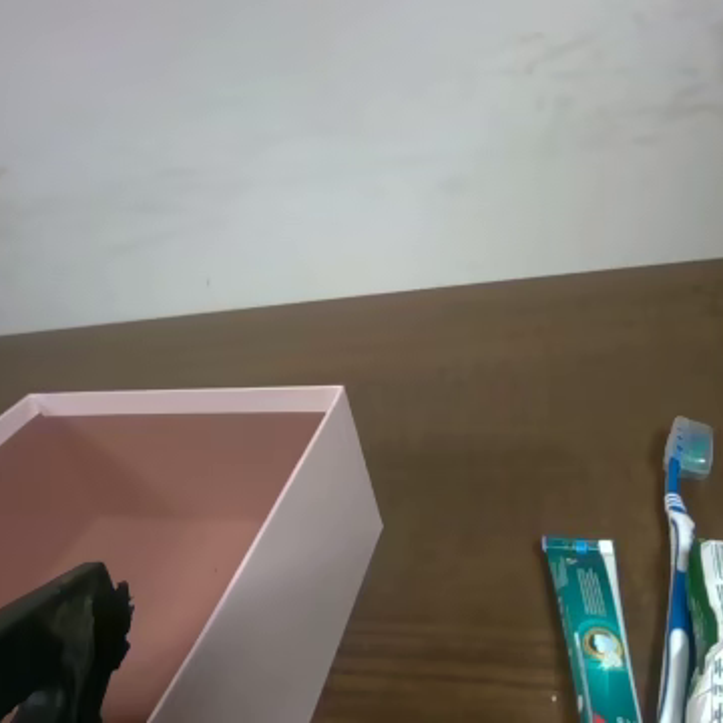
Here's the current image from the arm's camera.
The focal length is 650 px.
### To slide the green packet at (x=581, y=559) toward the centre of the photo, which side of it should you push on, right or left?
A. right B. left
A.

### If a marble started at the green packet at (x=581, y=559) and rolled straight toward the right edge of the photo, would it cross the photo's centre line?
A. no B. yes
A.

